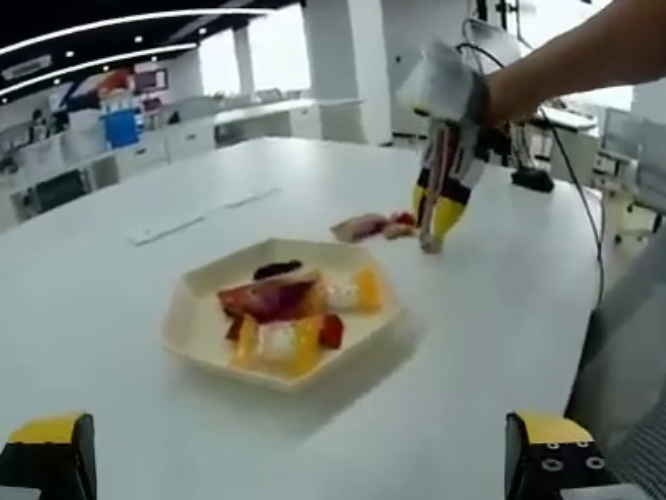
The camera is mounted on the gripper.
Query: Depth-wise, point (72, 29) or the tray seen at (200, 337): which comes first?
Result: The tray seen at (200, 337)
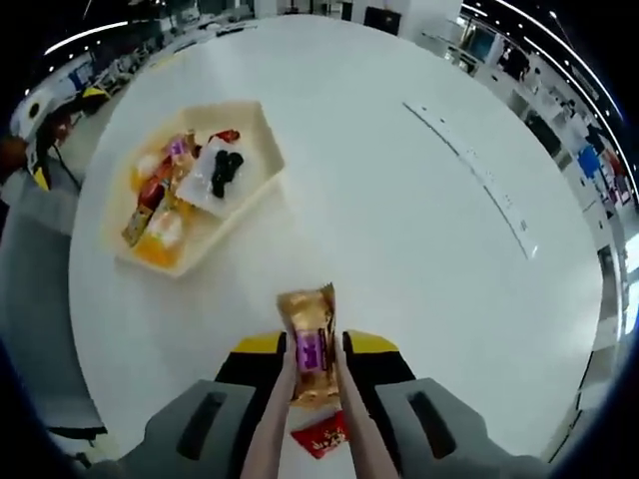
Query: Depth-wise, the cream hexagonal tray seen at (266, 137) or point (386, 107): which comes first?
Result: The cream hexagonal tray seen at (266, 137)
